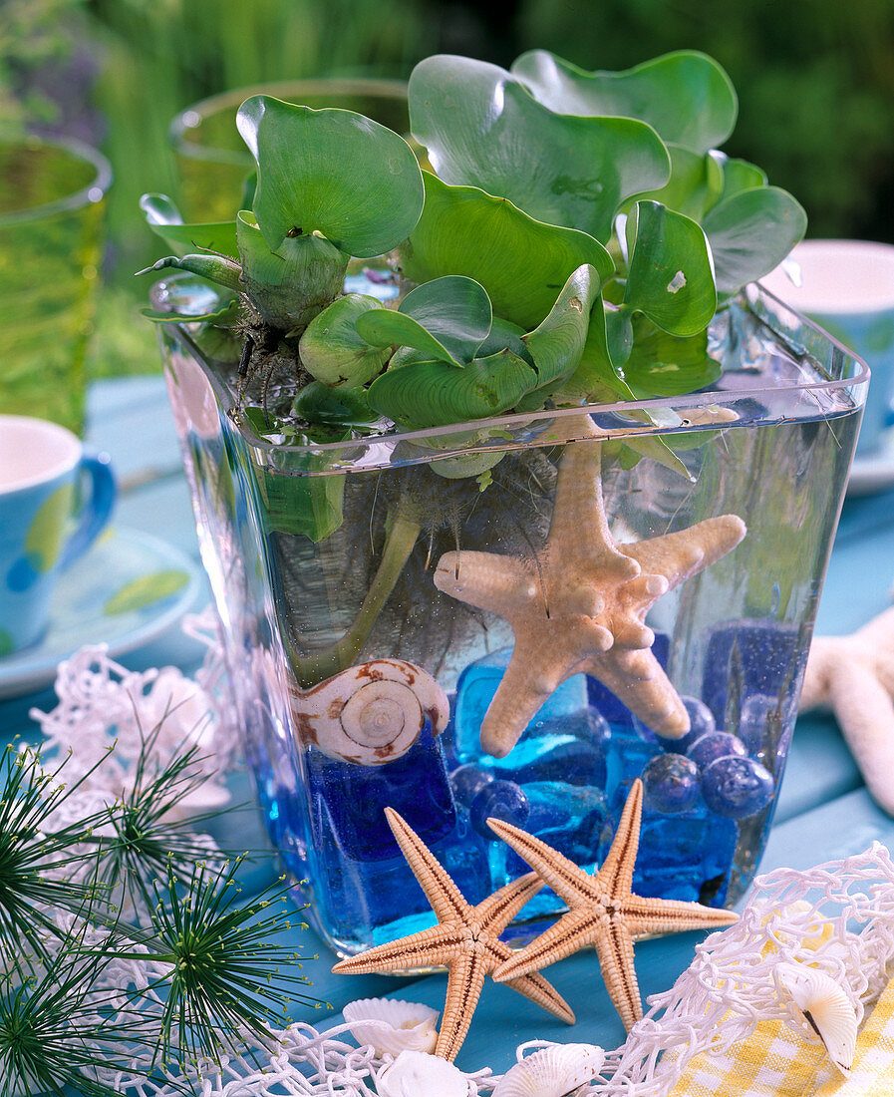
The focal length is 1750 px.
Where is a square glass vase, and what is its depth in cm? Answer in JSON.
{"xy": [521, 621], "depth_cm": 52.3}
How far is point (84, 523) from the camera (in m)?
0.779
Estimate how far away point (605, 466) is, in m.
0.516
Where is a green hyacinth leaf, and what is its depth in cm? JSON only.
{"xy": [530, 146], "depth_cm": 51.9}
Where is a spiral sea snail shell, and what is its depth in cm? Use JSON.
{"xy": [370, 711], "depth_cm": 52.1}
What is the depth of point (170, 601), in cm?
77.0
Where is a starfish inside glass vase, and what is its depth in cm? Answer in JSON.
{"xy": [582, 603], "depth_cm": 52.1}
